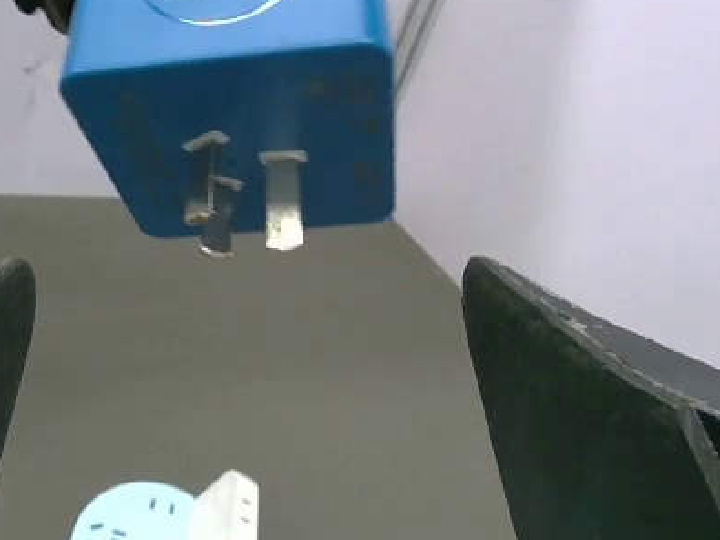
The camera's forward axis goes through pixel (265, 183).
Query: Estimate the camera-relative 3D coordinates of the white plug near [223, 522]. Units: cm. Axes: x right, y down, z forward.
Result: [-2.5, 19.6, 41.0]
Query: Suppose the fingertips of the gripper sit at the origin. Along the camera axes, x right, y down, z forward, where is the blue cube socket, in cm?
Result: [-0.3, -3.6, -2.4]
